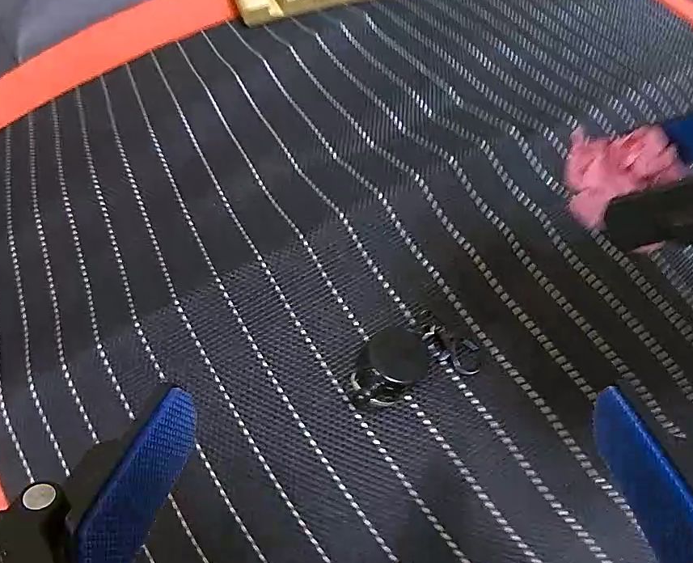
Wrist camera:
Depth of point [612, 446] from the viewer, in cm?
Close to 9.5 cm.
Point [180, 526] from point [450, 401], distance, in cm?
My estimate is 11.5 cm.
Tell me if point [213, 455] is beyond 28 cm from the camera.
no
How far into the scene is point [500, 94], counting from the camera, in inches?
I'd estimate 10.5 in.
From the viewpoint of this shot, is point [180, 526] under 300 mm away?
yes
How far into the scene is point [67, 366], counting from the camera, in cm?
19.3 cm or so.
